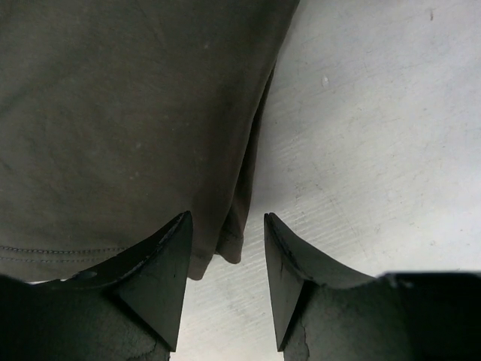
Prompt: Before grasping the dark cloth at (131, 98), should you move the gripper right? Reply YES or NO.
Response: NO

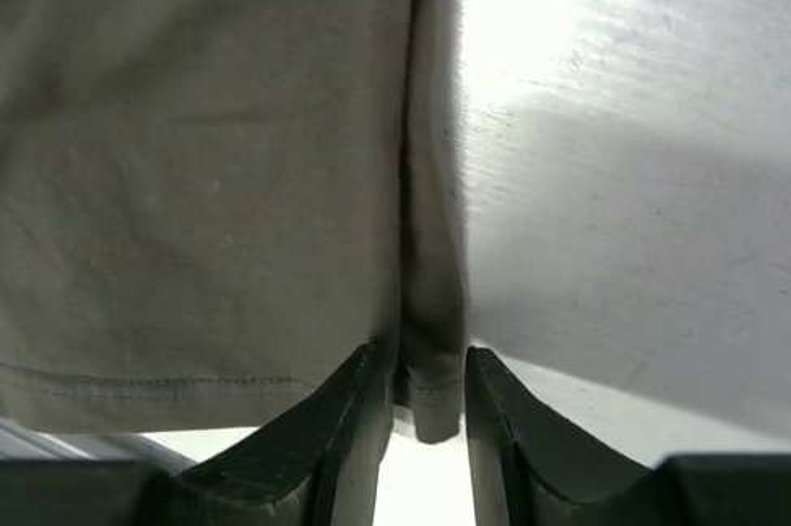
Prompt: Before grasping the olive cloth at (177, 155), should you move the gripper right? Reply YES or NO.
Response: NO

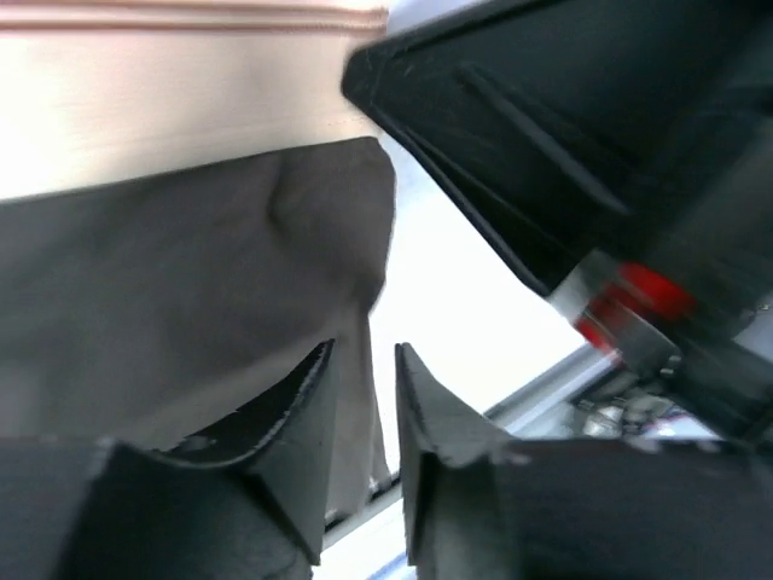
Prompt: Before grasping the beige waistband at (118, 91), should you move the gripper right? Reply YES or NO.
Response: NO

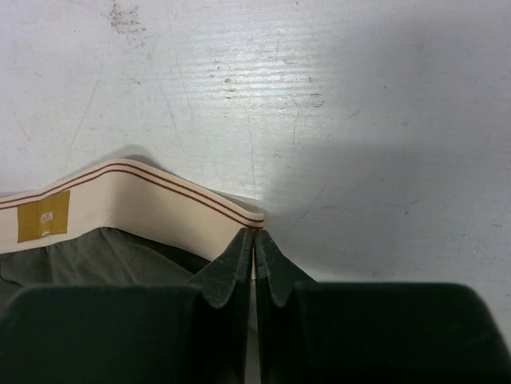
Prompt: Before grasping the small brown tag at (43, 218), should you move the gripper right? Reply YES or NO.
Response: NO

